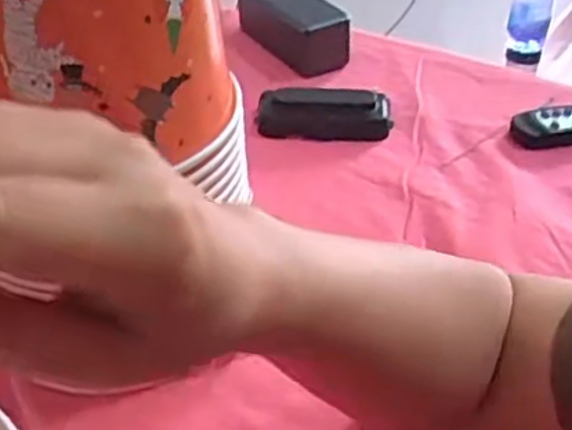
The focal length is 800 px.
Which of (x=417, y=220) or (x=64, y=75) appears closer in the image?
(x=64, y=75)

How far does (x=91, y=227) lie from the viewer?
0.18 m

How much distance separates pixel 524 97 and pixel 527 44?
0.79 m

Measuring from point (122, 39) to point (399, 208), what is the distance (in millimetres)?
297

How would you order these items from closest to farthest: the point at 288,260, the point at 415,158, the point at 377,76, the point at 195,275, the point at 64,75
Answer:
the point at 195,275, the point at 288,260, the point at 64,75, the point at 415,158, the point at 377,76

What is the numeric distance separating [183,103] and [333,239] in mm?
103

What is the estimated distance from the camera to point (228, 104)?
41.0 cm

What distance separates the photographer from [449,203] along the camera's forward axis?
1.894 ft

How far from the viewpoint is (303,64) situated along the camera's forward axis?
29.50 inches

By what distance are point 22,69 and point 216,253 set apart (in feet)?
0.56

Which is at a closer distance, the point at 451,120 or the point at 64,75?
the point at 64,75

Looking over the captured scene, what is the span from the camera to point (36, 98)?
34.2cm

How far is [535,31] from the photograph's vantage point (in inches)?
55.59

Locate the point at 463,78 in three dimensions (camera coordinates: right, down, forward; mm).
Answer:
(162, -125, 734)

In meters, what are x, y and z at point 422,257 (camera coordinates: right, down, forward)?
(0.062, 0.019, 0.367)

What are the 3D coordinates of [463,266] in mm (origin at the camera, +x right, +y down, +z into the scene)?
(84, 24, 383)

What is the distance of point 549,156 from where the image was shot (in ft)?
2.06

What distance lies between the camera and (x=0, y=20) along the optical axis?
1.067 feet

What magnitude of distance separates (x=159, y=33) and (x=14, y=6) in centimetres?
6.1

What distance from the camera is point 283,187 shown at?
0.59 meters

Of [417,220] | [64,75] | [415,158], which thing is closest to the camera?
[64,75]

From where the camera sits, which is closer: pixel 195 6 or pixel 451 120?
pixel 195 6

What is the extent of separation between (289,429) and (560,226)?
0.805 ft
